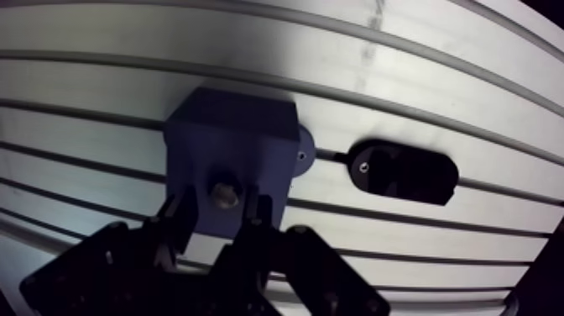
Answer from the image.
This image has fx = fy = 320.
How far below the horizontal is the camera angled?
63°

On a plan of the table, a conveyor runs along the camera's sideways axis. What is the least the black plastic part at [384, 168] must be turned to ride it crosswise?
90°

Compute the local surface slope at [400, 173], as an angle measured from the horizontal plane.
33°

